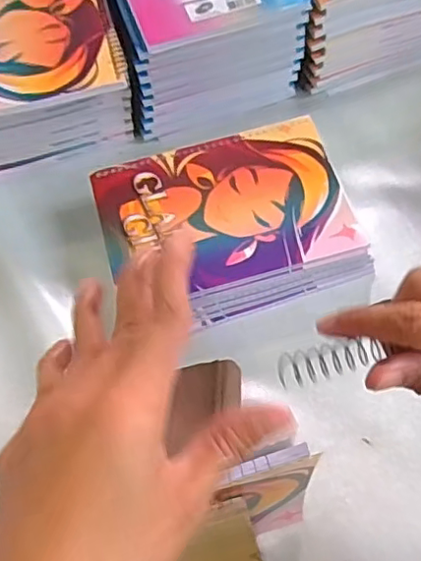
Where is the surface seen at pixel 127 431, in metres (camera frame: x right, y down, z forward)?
(-0.026, 0.049, 0.183)

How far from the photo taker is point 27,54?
0.548 meters

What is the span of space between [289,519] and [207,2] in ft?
1.463

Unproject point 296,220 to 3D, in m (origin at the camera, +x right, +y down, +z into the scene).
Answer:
(0.070, -0.045, 0.482)

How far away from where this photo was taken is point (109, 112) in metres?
0.597

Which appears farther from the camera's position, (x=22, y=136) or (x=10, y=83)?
(x=22, y=136)

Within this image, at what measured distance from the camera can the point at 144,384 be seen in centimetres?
19.3

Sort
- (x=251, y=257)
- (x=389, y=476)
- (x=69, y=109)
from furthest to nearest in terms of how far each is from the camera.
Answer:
(x=69, y=109)
(x=251, y=257)
(x=389, y=476)

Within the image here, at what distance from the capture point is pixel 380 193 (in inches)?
22.20

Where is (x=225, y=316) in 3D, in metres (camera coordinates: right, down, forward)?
(0.013, 0.032, 0.487)

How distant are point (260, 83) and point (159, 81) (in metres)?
0.100

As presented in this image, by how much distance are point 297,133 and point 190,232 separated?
0.442ft

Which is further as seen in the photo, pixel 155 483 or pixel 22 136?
pixel 22 136

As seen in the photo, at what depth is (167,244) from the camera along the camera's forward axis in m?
0.484

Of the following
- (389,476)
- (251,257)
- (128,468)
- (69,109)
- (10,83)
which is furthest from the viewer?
(69,109)

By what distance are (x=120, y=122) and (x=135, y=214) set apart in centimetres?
14.1

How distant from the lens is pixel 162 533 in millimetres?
181

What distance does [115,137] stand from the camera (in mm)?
613

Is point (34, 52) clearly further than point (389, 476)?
Yes

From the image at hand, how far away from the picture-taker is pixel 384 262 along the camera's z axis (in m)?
0.519

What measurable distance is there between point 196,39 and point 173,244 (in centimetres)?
19.0

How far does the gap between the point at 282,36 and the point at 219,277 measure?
0.822 feet

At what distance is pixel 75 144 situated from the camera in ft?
2.011
